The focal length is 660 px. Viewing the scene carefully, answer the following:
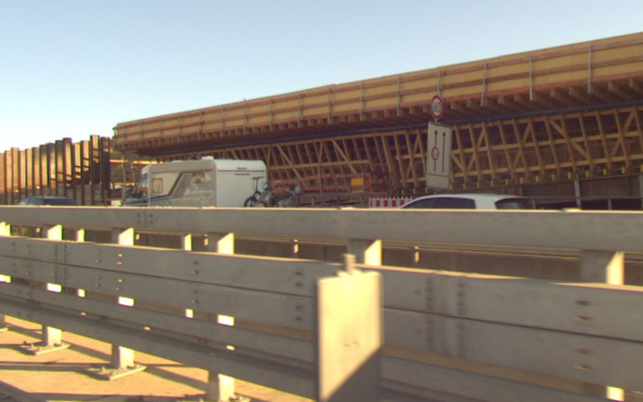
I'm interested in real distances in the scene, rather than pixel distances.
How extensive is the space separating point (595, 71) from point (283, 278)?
12543 mm

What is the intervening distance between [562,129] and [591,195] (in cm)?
358

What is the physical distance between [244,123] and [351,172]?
548 centimetres

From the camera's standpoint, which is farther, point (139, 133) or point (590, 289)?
point (139, 133)

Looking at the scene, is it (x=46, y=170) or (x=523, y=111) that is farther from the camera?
(x=46, y=170)

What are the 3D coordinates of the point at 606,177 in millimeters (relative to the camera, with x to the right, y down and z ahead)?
(9448, -744, 21026)

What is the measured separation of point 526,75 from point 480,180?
4.96 meters

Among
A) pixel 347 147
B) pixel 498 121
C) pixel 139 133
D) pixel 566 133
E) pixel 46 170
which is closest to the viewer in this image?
pixel 566 133

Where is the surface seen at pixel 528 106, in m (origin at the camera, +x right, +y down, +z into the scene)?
(7.10, -3.13, 21.97)

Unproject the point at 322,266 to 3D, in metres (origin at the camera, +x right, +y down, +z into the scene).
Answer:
(0.04, 1.06, 10.99)

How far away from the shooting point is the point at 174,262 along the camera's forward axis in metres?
13.1

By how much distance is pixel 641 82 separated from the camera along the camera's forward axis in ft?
59.7

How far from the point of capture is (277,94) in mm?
28577

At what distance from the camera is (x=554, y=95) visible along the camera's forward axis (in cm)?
2047

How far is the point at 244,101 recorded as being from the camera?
30.3m

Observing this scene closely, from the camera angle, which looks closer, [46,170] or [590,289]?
[590,289]

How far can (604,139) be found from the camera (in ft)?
75.9

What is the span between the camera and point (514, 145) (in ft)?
74.6

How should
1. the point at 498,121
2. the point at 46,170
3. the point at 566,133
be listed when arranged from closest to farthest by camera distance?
the point at 566,133 → the point at 498,121 → the point at 46,170

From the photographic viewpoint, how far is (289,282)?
10.6 meters

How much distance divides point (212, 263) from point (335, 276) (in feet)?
10.7

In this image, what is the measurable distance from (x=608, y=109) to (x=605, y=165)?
3.68 meters

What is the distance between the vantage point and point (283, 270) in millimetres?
11364
